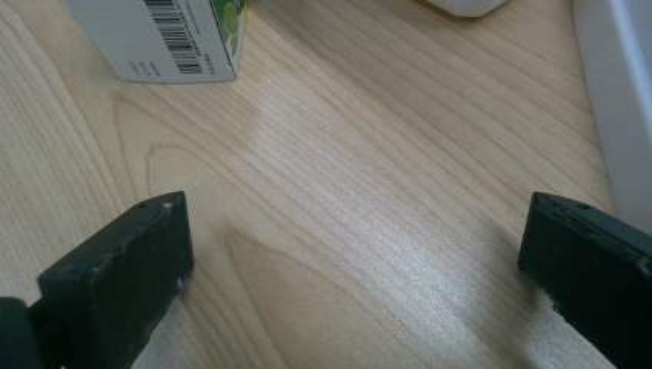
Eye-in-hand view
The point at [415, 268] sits 9.7 centimeters from the camera.
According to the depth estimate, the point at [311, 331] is 9.0 centimeters from the camera.
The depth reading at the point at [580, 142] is 11.6 centimeters.
